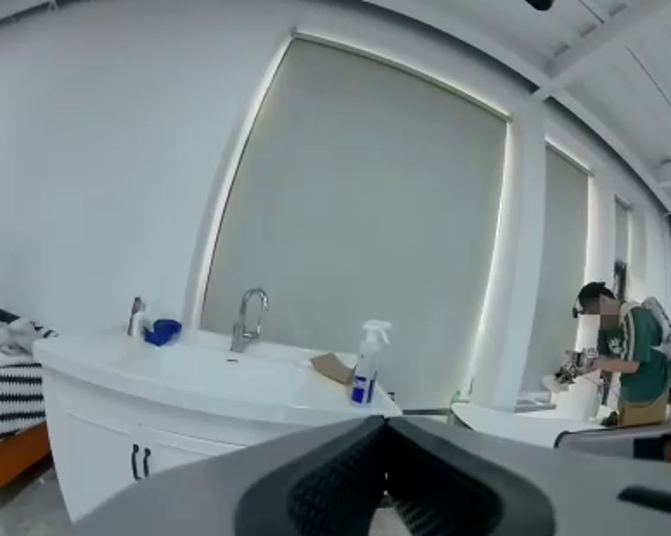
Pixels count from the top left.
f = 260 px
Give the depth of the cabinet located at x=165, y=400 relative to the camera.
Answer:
54cm
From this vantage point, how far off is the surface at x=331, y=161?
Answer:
137cm
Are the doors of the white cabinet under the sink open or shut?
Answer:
The doors of the white cabinet are shut.
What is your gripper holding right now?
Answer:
My gripper doesn't appear to be holding anything.
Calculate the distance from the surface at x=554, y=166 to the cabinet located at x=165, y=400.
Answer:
269cm
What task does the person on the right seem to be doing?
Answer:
The person seems to be handling or working on a device with their hands, though exactly what they are doing isn't clear.
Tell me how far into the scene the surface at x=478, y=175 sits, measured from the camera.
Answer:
150cm
